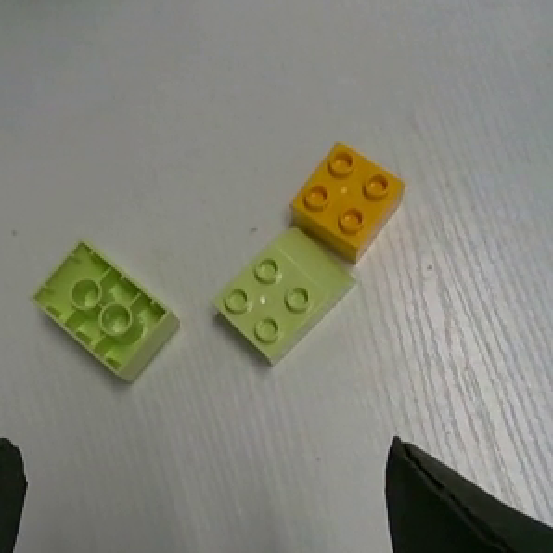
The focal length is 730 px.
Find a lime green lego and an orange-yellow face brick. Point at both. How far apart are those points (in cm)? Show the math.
Lime green lego: at (104, 310), depth ≈ 27.9 cm
Orange-yellow face brick: at (351, 195), depth ≈ 27.6 cm
Gap in the image plane ≈ 10.4 cm
Depth gap = 27.9 - 27.6 = 0.3 cm
Distance = √(gap in the image plane² + depth gap²) = √(10.4² + 0.3²) = 10.4 cm
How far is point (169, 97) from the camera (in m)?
0.31
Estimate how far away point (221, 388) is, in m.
0.29
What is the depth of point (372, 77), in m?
0.30
